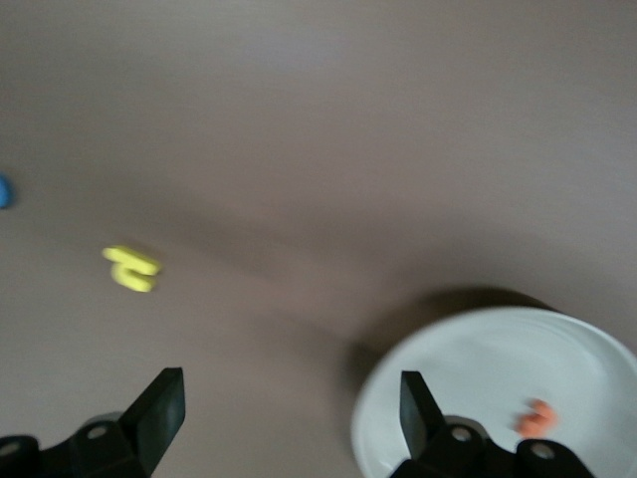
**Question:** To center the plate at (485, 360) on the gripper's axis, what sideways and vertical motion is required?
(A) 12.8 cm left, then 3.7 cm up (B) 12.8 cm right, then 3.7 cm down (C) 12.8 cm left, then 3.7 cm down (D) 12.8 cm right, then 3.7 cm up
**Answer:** B

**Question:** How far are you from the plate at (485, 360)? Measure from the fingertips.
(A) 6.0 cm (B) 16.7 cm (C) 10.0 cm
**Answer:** B

